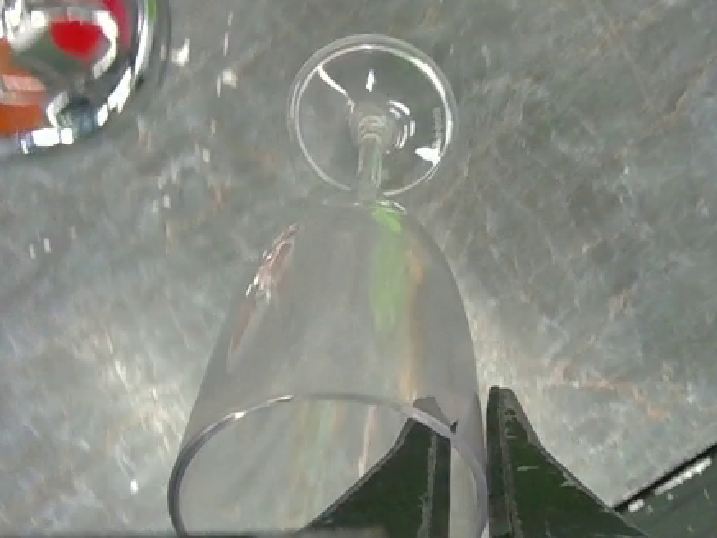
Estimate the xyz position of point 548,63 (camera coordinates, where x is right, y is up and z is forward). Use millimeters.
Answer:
(113, 122, 416)

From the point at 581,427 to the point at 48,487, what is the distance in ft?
0.985

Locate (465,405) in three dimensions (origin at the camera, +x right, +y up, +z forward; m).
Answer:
(0.019, -0.025, 0.126)

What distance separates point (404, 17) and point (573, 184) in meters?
0.137

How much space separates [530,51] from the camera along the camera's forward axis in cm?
41.4

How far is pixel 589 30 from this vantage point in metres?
0.418

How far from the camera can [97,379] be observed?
394mm

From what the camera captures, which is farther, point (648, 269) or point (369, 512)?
point (648, 269)

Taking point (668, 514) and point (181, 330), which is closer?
point (181, 330)

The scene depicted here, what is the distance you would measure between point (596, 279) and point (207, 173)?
9.17 inches

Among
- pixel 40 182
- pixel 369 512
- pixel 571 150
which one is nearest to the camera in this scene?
pixel 369 512

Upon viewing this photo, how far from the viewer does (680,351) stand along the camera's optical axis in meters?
0.433

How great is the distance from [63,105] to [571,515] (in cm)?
35.1

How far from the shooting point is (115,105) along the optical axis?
37.8 cm

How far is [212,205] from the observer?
1.305 ft

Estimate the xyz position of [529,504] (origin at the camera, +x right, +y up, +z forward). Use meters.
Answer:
(0.021, -0.029, 0.082)

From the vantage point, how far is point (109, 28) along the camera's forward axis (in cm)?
37.3

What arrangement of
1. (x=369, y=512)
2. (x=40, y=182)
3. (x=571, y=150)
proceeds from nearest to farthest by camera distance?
(x=369, y=512)
(x=40, y=182)
(x=571, y=150)

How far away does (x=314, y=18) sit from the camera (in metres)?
0.400

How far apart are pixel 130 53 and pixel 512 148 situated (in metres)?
0.206

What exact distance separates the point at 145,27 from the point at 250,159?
78mm

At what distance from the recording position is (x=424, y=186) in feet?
1.342

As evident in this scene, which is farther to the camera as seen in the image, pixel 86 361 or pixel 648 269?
pixel 648 269
